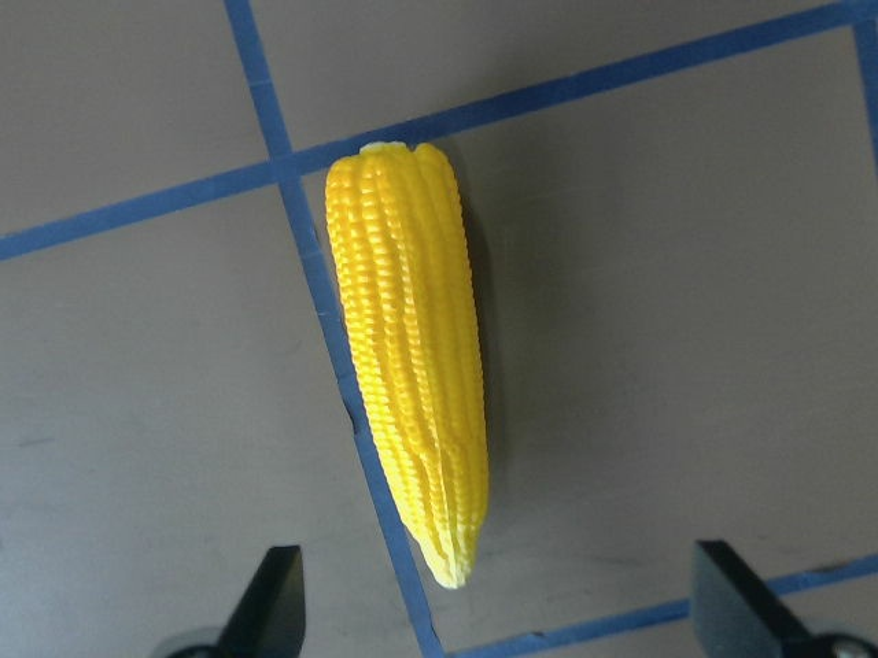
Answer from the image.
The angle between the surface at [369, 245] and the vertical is 73 degrees.
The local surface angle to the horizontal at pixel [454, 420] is 31 degrees.
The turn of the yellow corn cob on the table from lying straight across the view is 82 degrees.
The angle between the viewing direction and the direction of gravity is 10 degrees.
